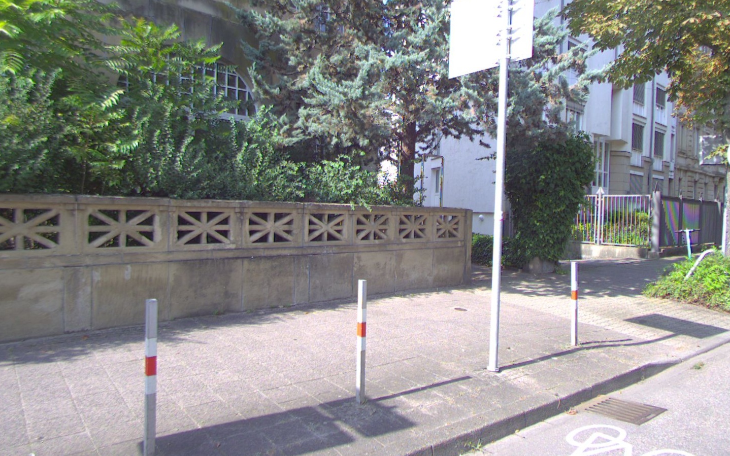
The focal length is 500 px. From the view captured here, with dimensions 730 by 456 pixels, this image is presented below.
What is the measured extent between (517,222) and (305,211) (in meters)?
6.44

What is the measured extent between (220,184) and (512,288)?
215 inches

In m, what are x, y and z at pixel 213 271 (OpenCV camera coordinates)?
(-1.84, 0.51, 6.13)

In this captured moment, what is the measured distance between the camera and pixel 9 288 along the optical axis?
4.78m

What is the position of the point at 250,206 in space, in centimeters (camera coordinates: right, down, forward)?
(-147, -27, 648)

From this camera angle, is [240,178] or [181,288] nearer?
[181,288]

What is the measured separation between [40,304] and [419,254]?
5502 millimetres

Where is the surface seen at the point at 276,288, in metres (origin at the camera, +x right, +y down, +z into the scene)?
(-1.19, 0.78, 6.75)

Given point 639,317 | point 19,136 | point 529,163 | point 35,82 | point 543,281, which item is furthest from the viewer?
point 529,163

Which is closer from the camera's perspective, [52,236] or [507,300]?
[52,236]

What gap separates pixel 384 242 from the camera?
26.4 ft

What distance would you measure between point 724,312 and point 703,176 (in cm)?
3678

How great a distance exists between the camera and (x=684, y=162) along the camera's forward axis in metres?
35.7

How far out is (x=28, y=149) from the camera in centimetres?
490

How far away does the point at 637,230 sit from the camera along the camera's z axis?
66.6 ft

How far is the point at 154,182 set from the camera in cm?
595

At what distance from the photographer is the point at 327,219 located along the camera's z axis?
778 cm

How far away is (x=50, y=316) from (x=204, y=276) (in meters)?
1.61

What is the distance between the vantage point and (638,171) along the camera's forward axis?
99.5 feet

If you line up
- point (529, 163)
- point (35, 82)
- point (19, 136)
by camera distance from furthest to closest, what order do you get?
point (529, 163) → point (35, 82) → point (19, 136)

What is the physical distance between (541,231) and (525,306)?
12.3 ft

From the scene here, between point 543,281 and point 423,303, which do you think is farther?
point 543,281

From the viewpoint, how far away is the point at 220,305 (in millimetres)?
6165
